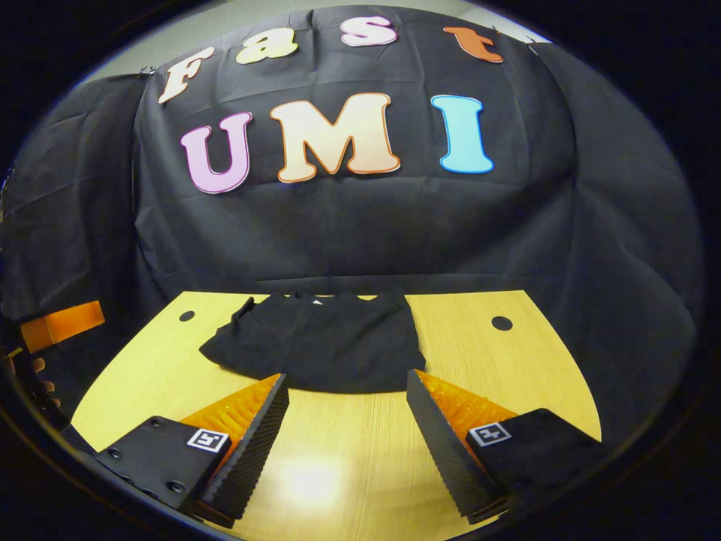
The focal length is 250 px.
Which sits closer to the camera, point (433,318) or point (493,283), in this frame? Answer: point (433,318)
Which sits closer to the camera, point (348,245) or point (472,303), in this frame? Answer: point (472,303)
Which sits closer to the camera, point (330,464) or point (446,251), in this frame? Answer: point (330,464)
